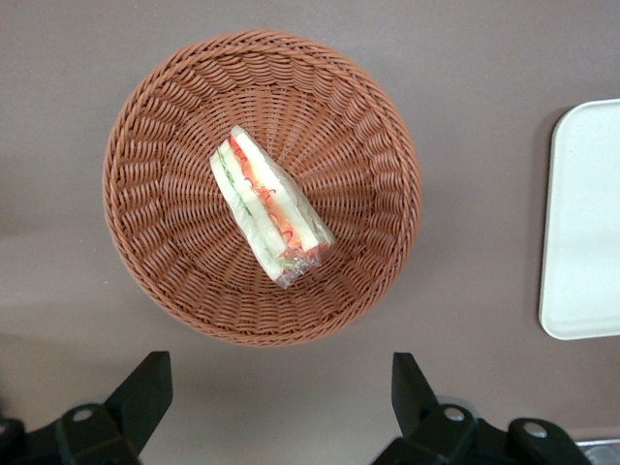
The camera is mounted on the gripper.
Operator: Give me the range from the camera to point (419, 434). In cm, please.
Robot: 9.4 cm
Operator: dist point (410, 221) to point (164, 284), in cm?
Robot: 24.9 cm
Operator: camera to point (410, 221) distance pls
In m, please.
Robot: 0.348 m
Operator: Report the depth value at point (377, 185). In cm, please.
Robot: 37.9 cm
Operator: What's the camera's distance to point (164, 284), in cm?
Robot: 37.6 cm
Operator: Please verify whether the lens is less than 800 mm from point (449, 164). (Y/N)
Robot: Y
